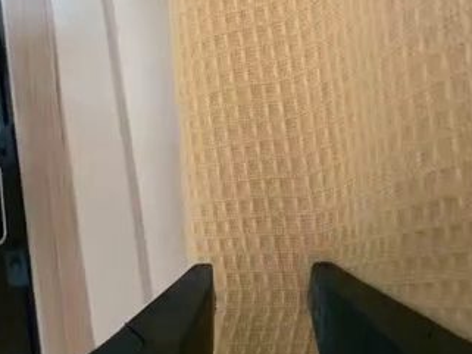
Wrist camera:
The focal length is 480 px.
If the weave at (374, 147) slid into the bare table strip at (87, 160), which way would the bare table strip at (87, 160) get knocked from the camera's view, right or left?
Answer: Left
Consider two statements: the bare table strip at (87, 160) is to the right of the weave at (374, 147), and the bare table strip at (87, 160) is to the left of the weave at (374, 147). Which statement fails, the second claim or the first claim?
Answer: The first claim
Suppose the bare table strip at (87, 160) and the weave at (374, 147) traded spots. Would the bare table strip at (87, 160) then be farther from the camera than the weave at (374, 147)?
Answer: No
